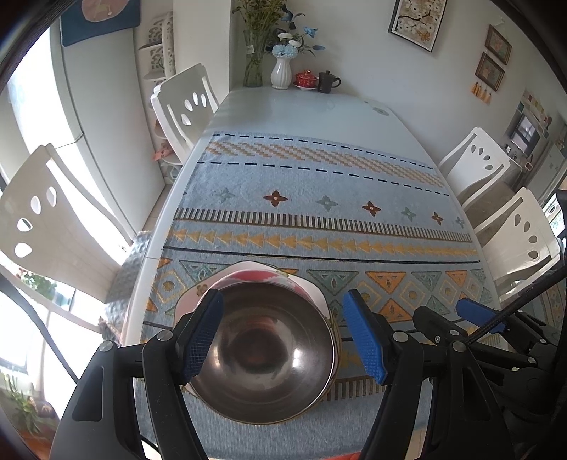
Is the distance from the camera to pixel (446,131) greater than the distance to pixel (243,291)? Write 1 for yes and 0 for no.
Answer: 1
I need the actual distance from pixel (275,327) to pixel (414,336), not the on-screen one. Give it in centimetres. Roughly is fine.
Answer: 26
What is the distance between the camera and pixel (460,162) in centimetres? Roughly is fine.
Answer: 92
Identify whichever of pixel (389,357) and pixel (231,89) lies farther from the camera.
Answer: pixel (231,89)
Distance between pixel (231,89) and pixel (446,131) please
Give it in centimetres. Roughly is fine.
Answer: 128
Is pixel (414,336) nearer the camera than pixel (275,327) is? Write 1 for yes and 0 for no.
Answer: 0
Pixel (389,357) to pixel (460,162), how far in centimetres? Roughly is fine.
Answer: 143
